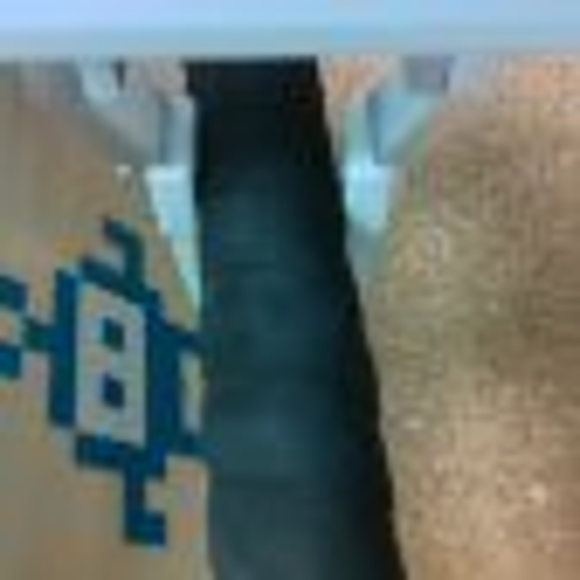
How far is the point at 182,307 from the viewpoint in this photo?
188mm

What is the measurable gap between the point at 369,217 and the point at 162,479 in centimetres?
7.5

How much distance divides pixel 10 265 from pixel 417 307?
0.176 m

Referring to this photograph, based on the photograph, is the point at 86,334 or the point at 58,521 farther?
the point at 86,334

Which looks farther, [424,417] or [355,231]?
[424,417]

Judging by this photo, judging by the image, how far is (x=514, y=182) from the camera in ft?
0.917

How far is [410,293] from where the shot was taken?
0.943 feet

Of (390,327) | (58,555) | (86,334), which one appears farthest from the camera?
(390,327)

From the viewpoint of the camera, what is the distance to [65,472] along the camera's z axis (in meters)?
0.141

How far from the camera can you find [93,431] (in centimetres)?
15.1

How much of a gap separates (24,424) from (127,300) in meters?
0.044

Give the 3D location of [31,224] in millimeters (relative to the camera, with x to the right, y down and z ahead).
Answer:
(-54, -14, 148)

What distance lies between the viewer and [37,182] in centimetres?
15.1

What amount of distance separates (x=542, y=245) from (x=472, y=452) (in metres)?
0.079

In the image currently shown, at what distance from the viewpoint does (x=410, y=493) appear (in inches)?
10.30

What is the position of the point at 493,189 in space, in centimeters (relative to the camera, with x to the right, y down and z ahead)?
(7.6, -3.9, 28.3)

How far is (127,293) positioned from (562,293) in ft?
0.518

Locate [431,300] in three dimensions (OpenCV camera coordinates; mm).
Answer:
(52, 4, 282)

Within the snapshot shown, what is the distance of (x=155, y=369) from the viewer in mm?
174

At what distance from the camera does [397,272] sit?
0.294 m

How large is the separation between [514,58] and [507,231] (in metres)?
0.076

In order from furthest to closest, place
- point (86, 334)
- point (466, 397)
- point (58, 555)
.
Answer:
point (466, 397)
point (86, 334)
point (58, 555)

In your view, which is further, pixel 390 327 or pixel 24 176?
pixel 390 327
